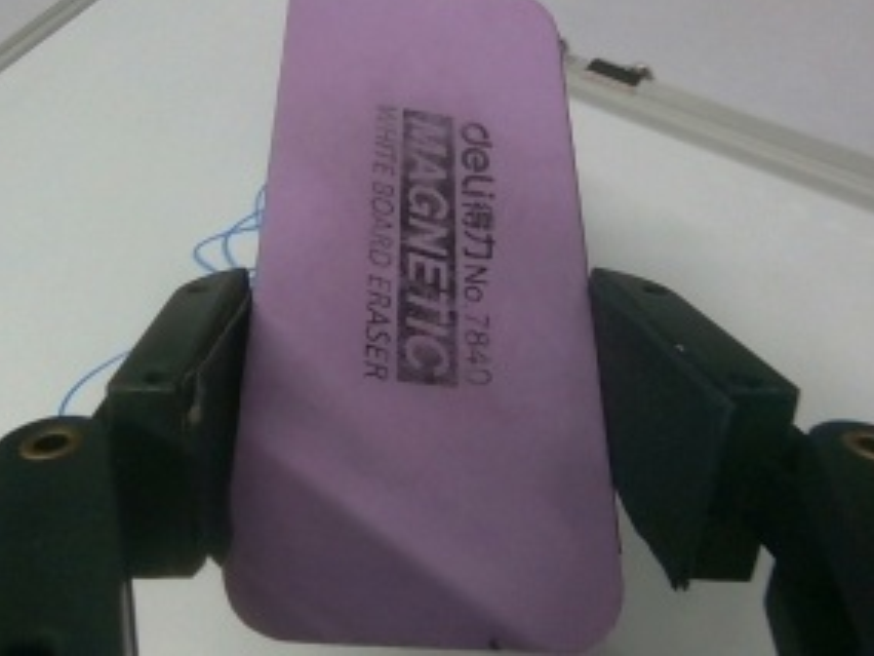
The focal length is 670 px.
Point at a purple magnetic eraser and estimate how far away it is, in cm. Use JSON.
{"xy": [426, 528], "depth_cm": 7.5}
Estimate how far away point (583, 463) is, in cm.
7.8
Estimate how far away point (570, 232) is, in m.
0.088
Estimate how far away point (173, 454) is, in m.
0.067
